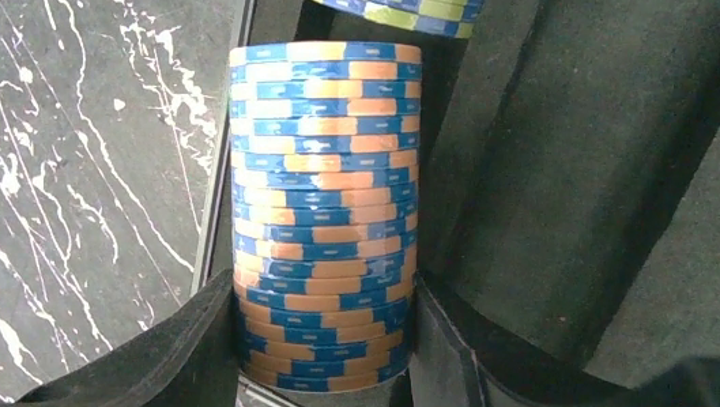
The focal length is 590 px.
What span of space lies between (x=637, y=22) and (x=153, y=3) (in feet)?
0.52

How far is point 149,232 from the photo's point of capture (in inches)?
9.82

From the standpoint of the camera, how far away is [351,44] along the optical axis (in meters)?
0.10

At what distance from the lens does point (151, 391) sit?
74 millimetres

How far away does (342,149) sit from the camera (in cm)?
10.8

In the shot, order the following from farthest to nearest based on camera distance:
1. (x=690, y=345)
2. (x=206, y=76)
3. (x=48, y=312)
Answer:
(x=48, y=312)
(x=206, y=76)
(x=690, y=345)

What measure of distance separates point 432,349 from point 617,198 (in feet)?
0.22

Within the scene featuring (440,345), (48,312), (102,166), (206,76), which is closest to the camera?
(440,345)

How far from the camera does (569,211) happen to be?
150 mm

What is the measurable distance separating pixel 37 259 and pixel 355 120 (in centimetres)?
23.9

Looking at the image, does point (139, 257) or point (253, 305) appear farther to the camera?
point (139, 257)

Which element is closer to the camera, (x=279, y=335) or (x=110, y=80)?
(x=279, y=335)

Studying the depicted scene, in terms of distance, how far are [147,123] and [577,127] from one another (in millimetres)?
161

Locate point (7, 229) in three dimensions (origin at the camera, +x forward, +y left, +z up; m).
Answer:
(0.281, 0.173, -0.013)

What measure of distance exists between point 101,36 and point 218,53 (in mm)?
53

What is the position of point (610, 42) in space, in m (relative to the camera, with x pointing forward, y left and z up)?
(0.136, -0.057, 0.036)

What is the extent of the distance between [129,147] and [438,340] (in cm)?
17.7

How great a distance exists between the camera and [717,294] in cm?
12.8

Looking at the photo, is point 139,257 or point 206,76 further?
point 139,257

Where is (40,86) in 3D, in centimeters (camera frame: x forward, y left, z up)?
(24.1, 13.5, 4.9)

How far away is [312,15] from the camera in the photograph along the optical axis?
14.6 cm

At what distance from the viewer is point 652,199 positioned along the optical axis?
14.0cm

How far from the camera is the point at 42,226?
272mm
